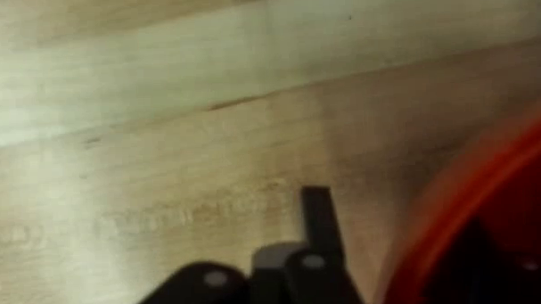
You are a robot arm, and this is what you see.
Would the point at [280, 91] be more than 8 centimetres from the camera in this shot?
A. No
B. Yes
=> B.
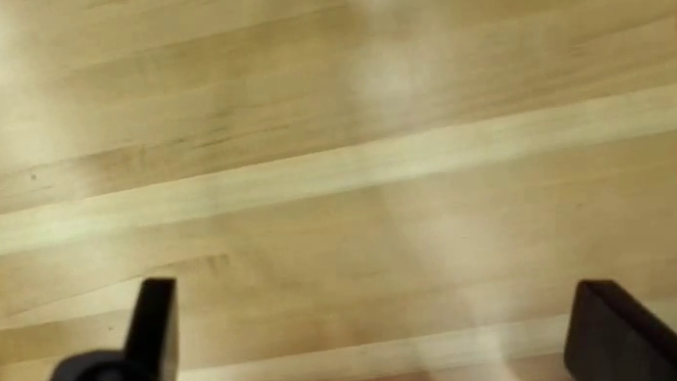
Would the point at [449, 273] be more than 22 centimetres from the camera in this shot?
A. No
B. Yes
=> B.
